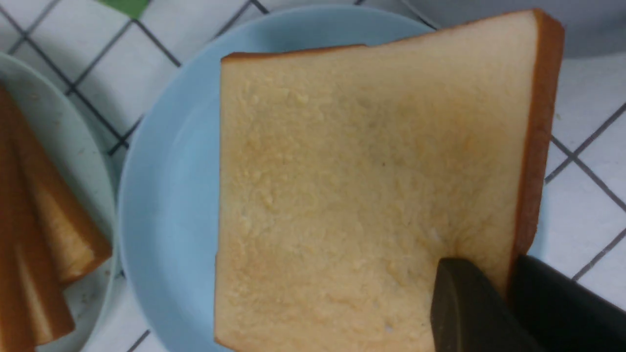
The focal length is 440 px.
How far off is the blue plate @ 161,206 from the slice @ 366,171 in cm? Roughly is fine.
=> 13
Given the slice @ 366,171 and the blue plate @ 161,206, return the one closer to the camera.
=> slice
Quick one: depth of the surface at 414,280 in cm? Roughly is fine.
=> 12
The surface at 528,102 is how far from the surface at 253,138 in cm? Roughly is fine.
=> 9
